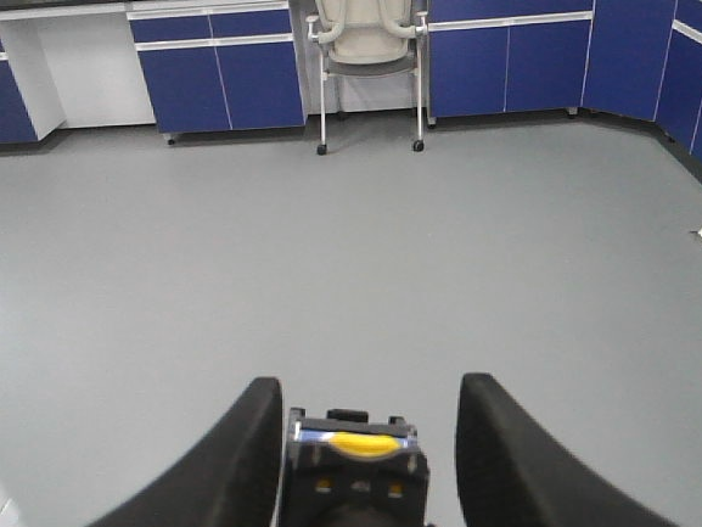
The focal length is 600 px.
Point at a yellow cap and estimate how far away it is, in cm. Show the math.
Position in the image: (359, 444)
Endpoints: (331, 443), (399, 447)
Span in the image = √((399 − 331)² + (447 − 443)²) = 68 px
Actual span ≈ 1.4 cm
Depth = focal length × actual span / span in the image = 600 × 1.4 / 68 = 12.4 cm
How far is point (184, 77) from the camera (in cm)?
305.4
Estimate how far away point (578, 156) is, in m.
2.771
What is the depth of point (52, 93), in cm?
336.9
